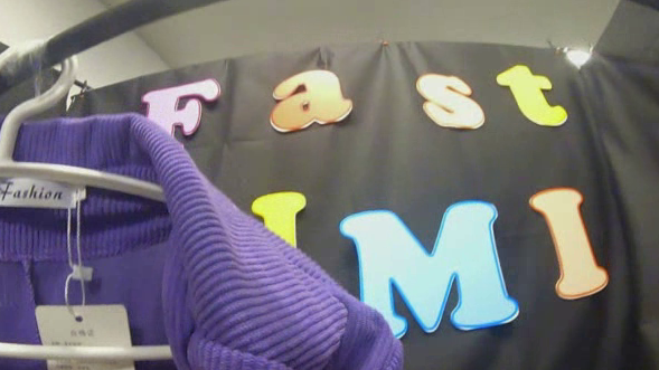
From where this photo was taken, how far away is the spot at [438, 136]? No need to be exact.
878mm
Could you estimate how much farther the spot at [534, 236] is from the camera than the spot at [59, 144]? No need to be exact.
553mm
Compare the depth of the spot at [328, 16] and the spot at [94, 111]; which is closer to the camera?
the spot at [94, 111]
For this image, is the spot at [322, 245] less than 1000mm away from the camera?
yes
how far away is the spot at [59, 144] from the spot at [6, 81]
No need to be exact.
73mm
